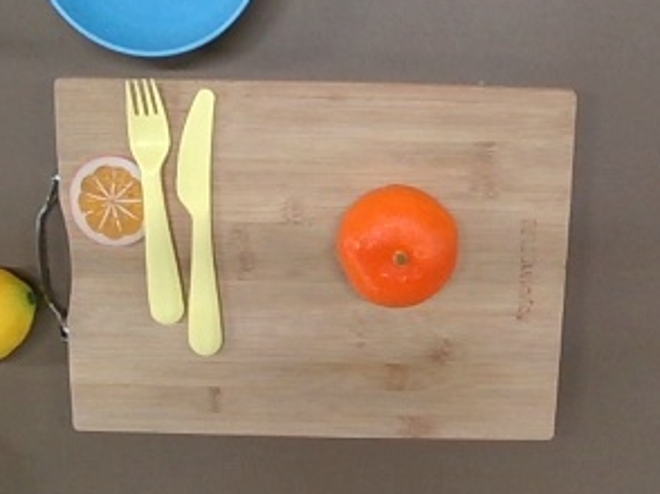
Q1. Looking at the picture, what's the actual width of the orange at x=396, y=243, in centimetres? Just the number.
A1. 7.1

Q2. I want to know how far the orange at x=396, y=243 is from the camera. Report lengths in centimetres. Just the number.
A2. 51.1

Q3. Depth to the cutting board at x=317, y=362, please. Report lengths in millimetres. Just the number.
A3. 585

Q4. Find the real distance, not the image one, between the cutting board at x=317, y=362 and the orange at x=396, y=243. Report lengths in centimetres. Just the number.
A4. 12.2

